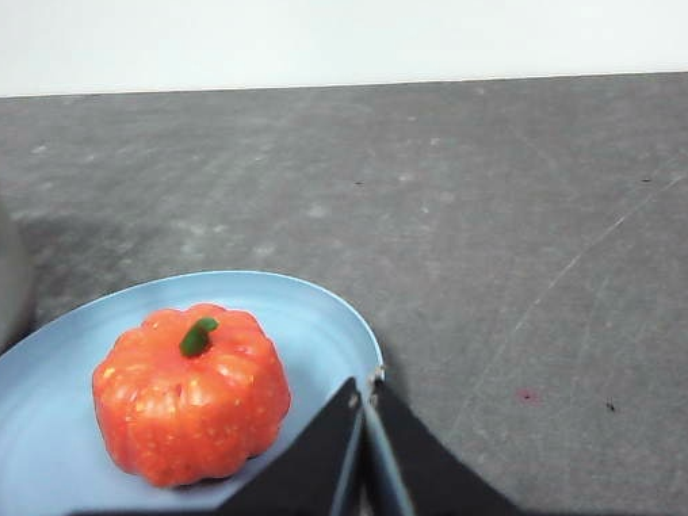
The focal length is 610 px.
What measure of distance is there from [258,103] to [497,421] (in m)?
0.560

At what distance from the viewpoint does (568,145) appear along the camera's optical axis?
0.533 m

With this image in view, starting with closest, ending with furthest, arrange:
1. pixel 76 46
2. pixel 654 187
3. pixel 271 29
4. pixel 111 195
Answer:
pixel 654 187
pixel 111 195
pixel 271 29
pixel 76 46

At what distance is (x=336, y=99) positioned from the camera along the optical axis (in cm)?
72.1

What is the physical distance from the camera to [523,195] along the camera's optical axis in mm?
461

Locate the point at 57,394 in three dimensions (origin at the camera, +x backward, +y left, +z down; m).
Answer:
(-0.319, 0.147, 0.071)

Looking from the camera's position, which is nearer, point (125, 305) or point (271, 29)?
point (125, 305)

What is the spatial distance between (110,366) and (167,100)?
1.972 ft

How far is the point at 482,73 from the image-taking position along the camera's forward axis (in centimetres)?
73.0

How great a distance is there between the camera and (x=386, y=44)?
73.6 centimetres

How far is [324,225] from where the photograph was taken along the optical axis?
0.458m

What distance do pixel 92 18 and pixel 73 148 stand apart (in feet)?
0.757

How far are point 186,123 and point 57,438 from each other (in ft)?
1.541

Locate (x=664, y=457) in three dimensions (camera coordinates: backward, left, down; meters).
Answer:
(-0.249, -0.134, 0.083)

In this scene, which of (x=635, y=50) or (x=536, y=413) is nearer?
(x=536, y=413)

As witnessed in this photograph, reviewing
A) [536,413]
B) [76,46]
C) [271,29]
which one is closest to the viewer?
[536,413]

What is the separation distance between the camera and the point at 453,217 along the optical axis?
44.6 centimetres

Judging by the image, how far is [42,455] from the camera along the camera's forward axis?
286mm

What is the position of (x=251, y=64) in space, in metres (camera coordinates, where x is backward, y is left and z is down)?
(-0.784, 0.117, -0.244)

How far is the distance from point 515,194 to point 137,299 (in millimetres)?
282

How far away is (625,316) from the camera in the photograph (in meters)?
0.328

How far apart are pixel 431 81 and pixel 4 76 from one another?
22.98 inches

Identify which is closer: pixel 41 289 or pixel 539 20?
pixel 41 289
